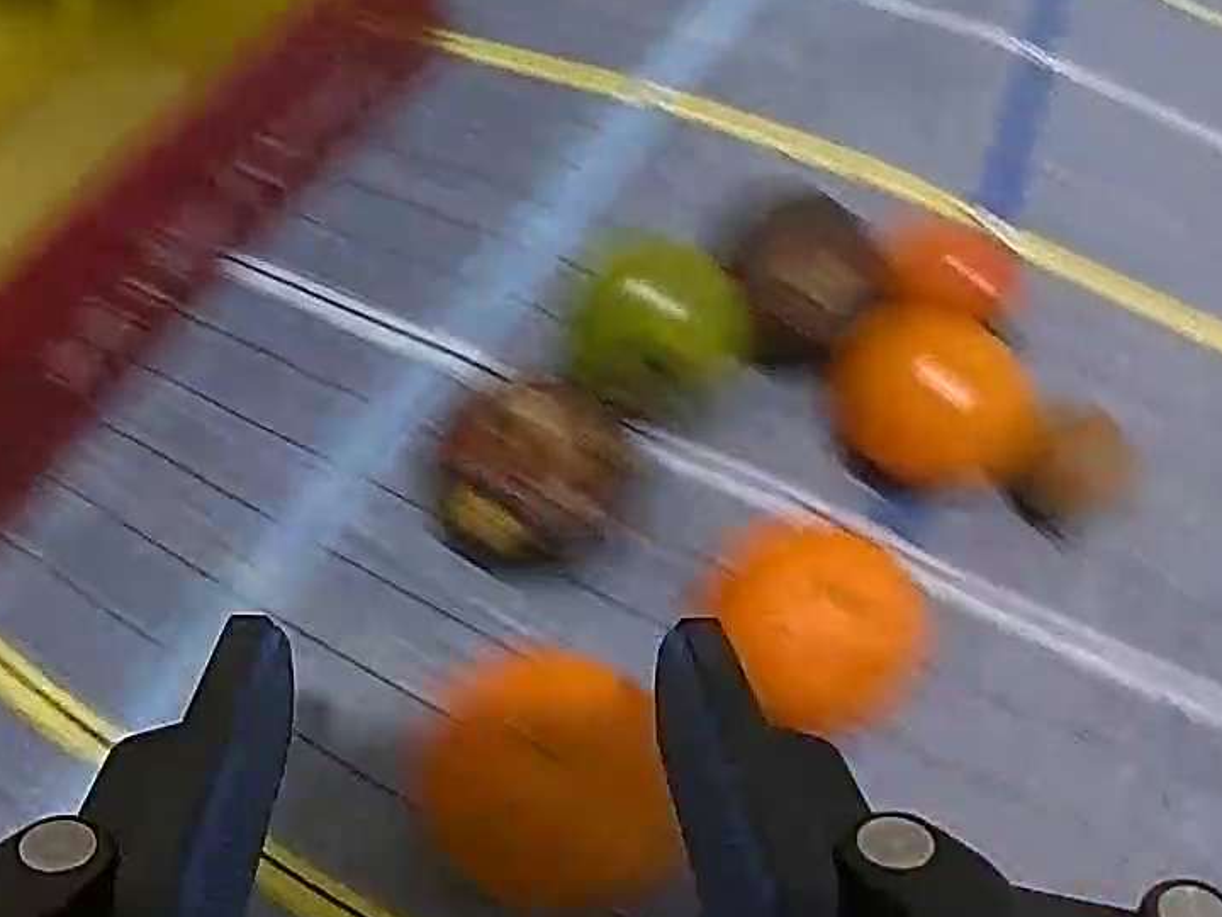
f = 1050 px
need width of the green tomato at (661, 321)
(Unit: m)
0.033 m
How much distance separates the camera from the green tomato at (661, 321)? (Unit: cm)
19.4 cm
